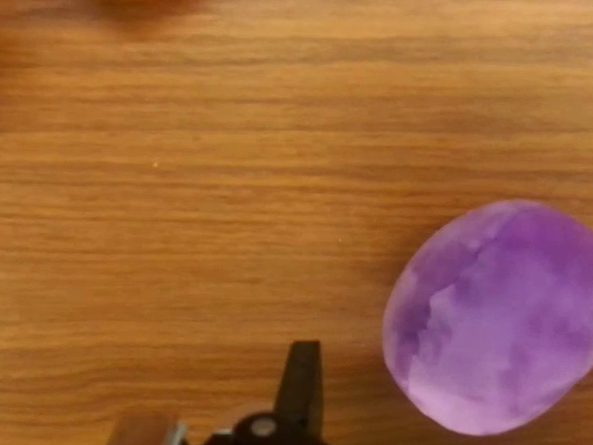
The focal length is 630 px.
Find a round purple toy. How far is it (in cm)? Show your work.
Location: (503, 319)
Opposite edges: (411, 402), (586, 227)
Size in pixels = sqrt((586 - 411)**2 + (402 - 227)**2) = 247 px
Real size ~ 7.0 cm
Distance = focal length * real size / size in pixels = 630 * 7.0 / 247 = 17.9 cm
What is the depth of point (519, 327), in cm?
17.1
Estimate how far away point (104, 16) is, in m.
0.198
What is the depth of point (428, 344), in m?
0.177
